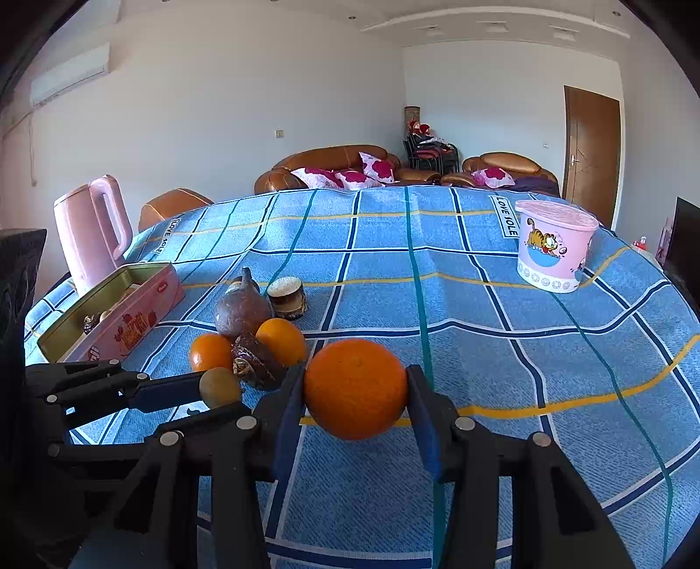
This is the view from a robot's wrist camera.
If the image's left-right axis were kept as is, which side of the small round yellow-brown fruit located at (219, 388) would the large orange located at (355, 386) be on: right or left?

Right

Which way should the camera turn, left or right, for the small round yellow-brown fruit located at (219, 388) to still be visible after whatever is at the centre of the current view has left the frame?

Left

